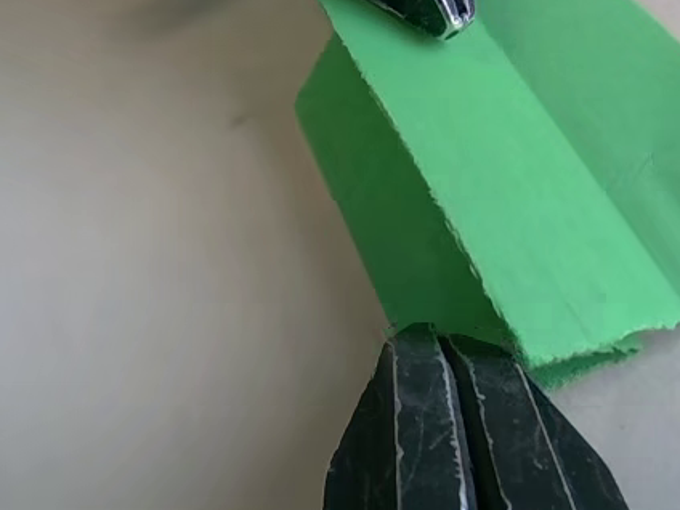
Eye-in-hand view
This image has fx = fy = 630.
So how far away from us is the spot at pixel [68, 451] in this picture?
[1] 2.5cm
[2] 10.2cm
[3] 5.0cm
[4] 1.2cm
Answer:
2
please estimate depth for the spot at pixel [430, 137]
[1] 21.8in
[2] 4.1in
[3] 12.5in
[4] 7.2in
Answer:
2
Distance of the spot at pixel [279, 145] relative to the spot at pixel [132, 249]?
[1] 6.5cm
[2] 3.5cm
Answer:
2
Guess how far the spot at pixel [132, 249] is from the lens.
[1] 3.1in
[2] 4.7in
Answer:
2
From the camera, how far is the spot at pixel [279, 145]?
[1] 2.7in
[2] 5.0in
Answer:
2
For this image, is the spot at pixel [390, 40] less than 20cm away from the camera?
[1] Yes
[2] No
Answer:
1
